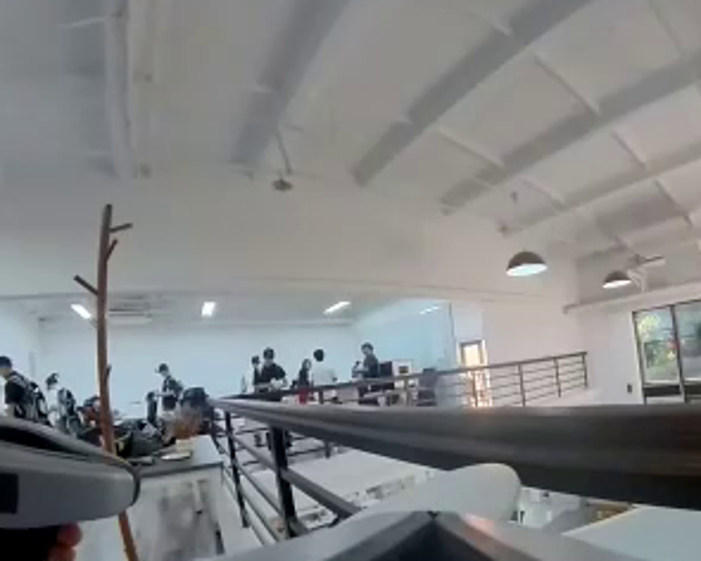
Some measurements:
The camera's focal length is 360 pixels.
Is it more than 7 m from the camera to the spot at pixel (245, 60)? Return a boolean.
false
need distance the spot at pixel (638, 215) to the spot at pixel (554, 29)
Measure in m.
3.87
How far from the camera would you say the spot at pixel (554, 29) is in m?
2.50
distance the spot at pixel (474, 155) and the spot at pixel (245, 60)
Measure in m.
2.85
Estimate the distance from the camera to the spot at pixel (474, 155). Measure in m.
4.39
How far from the camera would you say the spot at pixel (638, 215) is in m?
4.72
